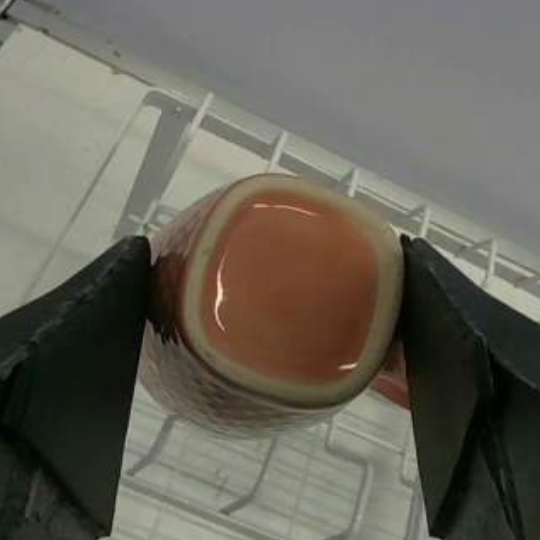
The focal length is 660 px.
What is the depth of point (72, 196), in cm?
52.9
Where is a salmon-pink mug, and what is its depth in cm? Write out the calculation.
Position in the image: (275, 272)
Endpoints: (267, 175), (273, 431)
Span in pixels = sqrt((273 - 267)^2 + (431 - 175)^2) = 256 px
Actual span: about 5.3 cm
Distance = focal length * actual span / span in pixels = 660 * 5.3 / 256 = 13.7 cm
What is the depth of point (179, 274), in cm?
13.3
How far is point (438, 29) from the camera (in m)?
0.503
